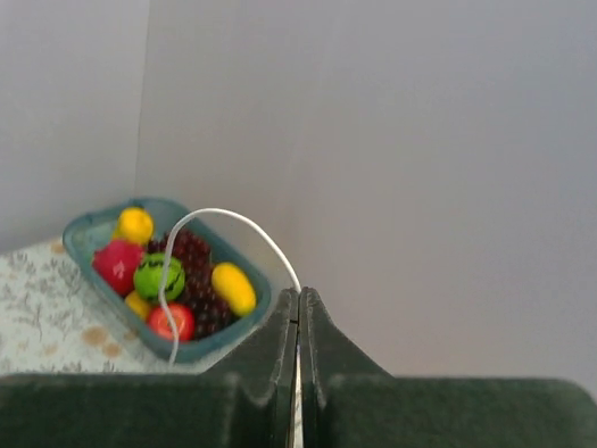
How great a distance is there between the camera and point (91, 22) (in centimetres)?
74.6

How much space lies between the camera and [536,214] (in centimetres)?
51.7

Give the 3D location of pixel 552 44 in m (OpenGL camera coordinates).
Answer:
(0.262, 0.185, -0.460)

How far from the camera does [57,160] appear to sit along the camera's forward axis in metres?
0.840

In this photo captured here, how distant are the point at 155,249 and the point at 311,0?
508 mm

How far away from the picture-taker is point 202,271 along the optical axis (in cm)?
82.1

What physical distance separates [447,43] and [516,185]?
185 mm

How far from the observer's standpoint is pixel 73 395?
33mm

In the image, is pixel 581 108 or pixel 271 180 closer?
pixel 581 108

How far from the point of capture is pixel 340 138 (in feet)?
2.142

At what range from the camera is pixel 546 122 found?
1.586 ft

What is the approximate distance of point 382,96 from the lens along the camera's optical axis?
59.3cm

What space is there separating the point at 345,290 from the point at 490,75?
383 mm

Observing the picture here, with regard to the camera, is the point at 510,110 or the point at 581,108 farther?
the point at 510,110

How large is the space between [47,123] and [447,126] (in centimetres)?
66.6

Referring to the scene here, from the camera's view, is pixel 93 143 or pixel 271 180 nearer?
pixel 271 180

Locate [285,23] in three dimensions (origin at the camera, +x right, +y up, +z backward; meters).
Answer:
(-0.018, 0.288, -0.649)

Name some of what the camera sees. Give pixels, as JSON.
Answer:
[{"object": "white strand", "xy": [217, 212]}]
